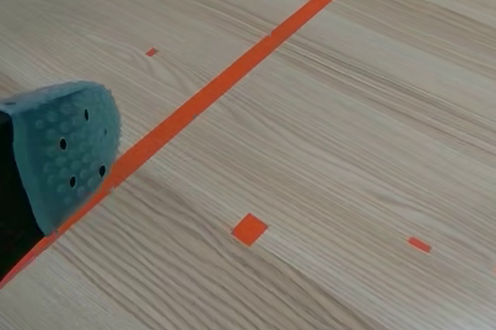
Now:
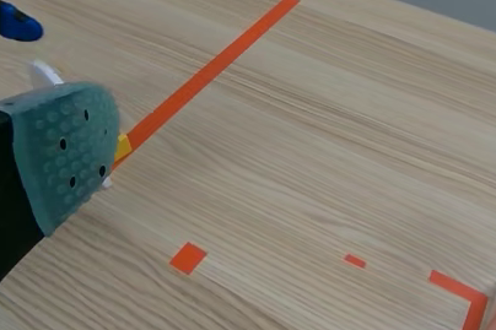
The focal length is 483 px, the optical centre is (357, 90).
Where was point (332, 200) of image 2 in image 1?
[396, 180]
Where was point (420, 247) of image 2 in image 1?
[489, 235]
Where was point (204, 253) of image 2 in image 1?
[265, 226]
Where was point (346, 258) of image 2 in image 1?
[411, 241]
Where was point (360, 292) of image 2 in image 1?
[425, 278]
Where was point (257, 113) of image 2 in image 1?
[319, 86]
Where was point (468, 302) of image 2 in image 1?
out of view
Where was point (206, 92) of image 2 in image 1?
[268, 62]
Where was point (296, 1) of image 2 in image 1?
out of view
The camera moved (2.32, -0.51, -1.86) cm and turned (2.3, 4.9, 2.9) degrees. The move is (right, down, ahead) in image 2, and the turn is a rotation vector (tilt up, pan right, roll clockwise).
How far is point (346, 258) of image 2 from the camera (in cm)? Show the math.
Match in image 1: (411, 241)
Lens distortion: small
Without the rotation = (411, 241) rotated by (-2.3, -4.9, -2.9) degrees = (378, 260)
Parallax in x = 378 - 346 = 32 px
Pixels from centre = 378 - 357 = 21 px
Depth = (focal length · move right - pixels from centre · move ahead) / parallax = (483 · 2.32 - 21 · (-1.86)) / 32 = (1120.56 - (-39.06)) / 32 = 1159.62 / 32 = 36.2 cm
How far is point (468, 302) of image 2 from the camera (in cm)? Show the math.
Match in image 1: out of view, so can't triangulate
Estimated depth ≈ 33.5 cm
